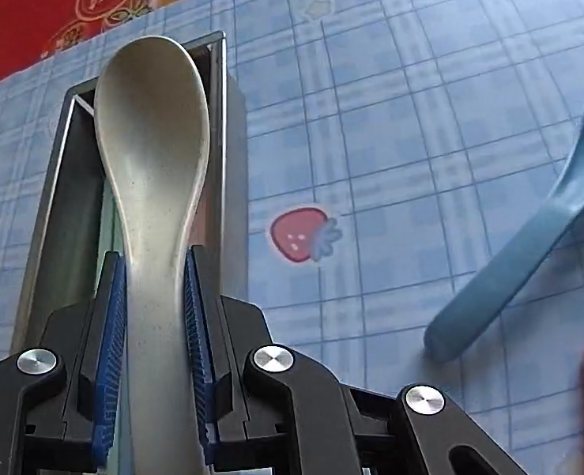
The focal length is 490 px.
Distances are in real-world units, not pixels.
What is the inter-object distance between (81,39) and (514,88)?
0.301 metres

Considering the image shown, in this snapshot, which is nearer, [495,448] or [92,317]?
[495,448]

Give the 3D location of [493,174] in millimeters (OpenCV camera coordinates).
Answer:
(82, -21, 184)

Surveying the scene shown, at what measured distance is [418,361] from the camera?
0.168 m

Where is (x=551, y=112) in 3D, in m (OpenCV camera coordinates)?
(0.113, -0.045, 0.182)

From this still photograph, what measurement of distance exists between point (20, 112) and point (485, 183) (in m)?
0.312

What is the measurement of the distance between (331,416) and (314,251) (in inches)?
4.97

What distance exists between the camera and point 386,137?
20.6cm

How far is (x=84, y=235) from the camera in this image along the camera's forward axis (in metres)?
0.225

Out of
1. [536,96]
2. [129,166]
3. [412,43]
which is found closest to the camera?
[129,166]

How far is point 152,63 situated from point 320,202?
0.310ft

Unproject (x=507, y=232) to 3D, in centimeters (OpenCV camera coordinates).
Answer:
(8.3, 0.1, 17.4)

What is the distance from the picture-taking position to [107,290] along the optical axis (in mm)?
100

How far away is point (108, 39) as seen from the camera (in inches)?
12.07

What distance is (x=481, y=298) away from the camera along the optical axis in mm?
153

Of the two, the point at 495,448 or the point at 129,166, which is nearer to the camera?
the point at 495,448

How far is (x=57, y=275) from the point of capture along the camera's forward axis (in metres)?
0.202

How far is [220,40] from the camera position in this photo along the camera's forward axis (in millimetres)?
204

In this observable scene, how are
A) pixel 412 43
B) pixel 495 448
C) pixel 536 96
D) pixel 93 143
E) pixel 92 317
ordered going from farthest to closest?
1. pixel 93 143
2. pixel 412 43
3. pixel 536 96
4. pixel 92 317
5. pixel 495 448

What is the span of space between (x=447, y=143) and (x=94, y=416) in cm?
16.9

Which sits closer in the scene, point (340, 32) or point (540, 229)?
point (540, 229)

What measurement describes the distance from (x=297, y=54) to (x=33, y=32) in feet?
0.886

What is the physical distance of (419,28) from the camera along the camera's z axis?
0.221m
